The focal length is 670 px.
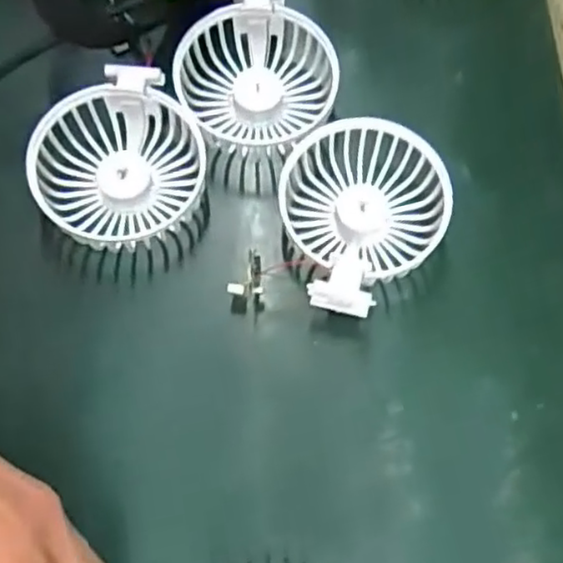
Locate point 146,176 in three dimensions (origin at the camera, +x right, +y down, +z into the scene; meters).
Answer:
(-0.072, -0.056, 0.369)

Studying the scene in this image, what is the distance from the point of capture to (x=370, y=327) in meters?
0.362

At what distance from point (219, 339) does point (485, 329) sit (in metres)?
0.145

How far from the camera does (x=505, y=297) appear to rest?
366mm

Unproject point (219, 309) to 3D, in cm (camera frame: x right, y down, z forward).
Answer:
(-3.3, 1.6, 37.1)

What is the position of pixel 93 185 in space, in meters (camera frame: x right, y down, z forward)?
(-0.100, -0.051, 0.370)

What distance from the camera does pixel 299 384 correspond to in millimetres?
355

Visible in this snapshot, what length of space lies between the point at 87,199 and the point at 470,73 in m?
0.236

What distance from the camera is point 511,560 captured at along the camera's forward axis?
0.319 meters

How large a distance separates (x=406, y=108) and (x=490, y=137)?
0.052 metres

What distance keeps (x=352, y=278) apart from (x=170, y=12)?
19.9cm

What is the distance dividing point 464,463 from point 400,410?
0.041m

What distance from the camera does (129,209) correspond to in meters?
0.377

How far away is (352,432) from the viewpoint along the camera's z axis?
1.119 ft

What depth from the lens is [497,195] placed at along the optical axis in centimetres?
38.4

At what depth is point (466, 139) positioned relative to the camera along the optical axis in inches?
15.43

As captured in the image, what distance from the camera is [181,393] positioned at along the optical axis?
35.4 centimetres
